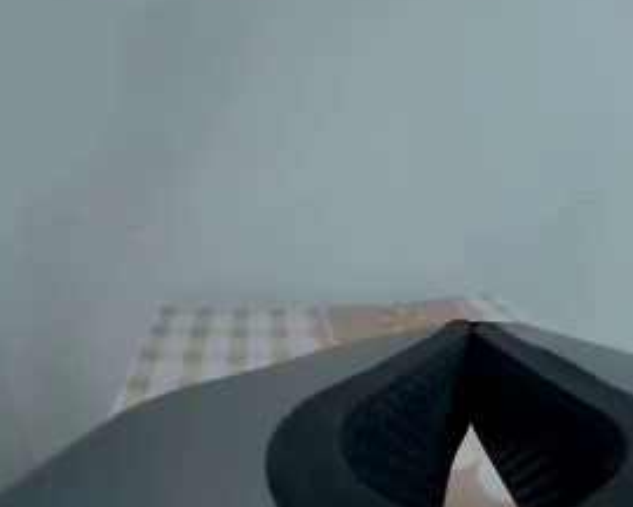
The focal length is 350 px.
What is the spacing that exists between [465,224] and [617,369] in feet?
2.916

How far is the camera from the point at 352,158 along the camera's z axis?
2.594 ft

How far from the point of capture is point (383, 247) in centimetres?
87.1

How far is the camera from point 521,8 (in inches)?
27.36

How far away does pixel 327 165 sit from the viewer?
0.788 meters

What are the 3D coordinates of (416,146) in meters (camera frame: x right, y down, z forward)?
(0.227, -0.250, 0.801)

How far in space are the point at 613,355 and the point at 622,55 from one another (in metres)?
1.376

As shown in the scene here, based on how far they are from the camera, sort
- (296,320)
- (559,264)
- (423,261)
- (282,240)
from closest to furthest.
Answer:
1. (296,320)
2. (282,240)
3. (423,261)
4. (559,264)

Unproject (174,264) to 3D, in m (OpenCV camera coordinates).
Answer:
(-0.301, 0.029, 0.814)

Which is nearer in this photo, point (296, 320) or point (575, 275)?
point (296, 320)

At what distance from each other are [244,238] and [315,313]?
0.216 m

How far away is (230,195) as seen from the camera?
0.786 meters

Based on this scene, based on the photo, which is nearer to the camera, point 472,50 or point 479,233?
point 472,50

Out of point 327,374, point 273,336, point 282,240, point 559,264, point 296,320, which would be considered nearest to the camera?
point 327,374

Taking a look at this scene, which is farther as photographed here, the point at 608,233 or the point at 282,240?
the point at 608,233

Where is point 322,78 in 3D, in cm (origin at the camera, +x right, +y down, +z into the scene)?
(-0.6, -36.7, 72.2)

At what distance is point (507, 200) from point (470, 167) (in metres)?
0.168

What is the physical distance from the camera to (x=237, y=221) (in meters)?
0.805

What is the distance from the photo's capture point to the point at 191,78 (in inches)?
27.38

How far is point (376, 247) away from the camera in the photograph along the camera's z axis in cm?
87.0

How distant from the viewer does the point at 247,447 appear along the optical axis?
0.233 feet

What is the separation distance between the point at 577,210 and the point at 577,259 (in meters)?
0.188

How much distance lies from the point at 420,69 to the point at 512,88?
0.286 m
